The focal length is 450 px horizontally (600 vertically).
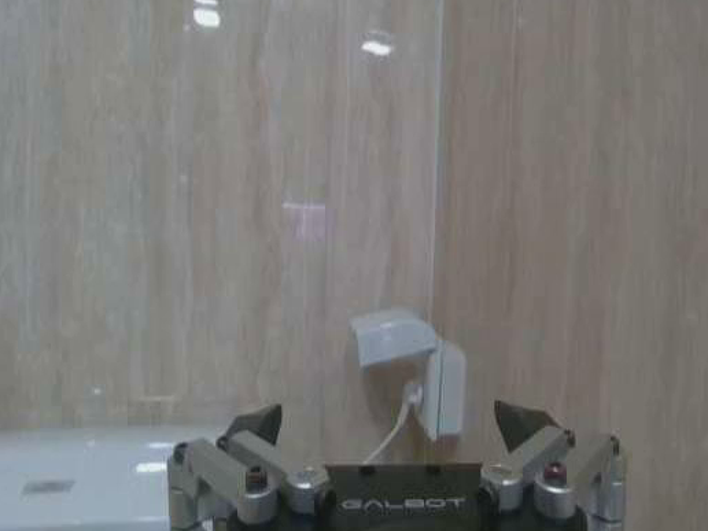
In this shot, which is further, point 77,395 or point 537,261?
point 77,395

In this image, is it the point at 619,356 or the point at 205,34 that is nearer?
the point at 619,356

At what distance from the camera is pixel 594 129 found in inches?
12.43

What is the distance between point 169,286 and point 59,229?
0.148 meters

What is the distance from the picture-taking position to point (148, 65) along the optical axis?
1.984 ft

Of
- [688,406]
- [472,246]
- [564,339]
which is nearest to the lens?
[688,406]

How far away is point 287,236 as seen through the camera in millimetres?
619

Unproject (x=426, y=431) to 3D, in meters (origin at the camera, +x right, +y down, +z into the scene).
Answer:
(0.100, 0.172, 0.604)

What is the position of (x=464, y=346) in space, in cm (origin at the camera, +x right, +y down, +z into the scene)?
(13.5, 7.4, 53.5)

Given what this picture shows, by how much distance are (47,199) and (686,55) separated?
0.670m

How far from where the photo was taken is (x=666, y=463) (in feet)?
0.790

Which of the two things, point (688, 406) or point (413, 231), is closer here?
point (688, 406)

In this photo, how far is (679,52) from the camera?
245mm

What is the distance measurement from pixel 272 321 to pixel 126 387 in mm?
201

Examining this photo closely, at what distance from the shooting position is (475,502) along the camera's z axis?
0.356 feet

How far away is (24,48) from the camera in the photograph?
58.1 centimetres

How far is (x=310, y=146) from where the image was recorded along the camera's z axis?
63.2cm

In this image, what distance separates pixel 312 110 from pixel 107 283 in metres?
0.320

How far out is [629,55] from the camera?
11.24 inches

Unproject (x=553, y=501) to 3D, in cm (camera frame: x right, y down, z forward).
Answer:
(4.7, 4.2, 10.2)

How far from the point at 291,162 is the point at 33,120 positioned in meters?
0.321

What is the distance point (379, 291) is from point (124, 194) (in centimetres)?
34.9

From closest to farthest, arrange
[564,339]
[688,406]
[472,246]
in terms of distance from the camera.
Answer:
[688,406]
[564,339]
[472,246]
